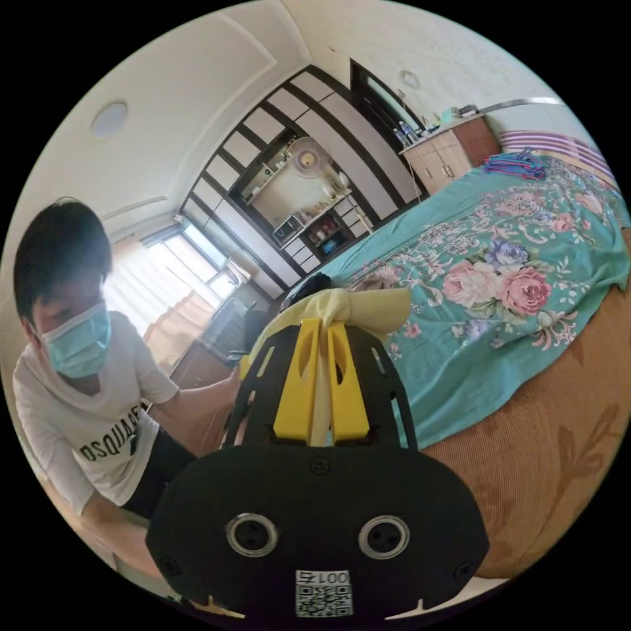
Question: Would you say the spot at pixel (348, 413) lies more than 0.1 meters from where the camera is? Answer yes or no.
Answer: No.

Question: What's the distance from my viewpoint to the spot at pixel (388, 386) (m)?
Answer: The depth is 0.074 meters.

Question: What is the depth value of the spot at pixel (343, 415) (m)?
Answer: I'd say 0.064 meters.

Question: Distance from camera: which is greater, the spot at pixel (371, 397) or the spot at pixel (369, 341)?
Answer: My answer is the spot at pixel (369, 341).

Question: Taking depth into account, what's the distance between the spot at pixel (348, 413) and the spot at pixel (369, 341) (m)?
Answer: They're about 0.042 meters apart.

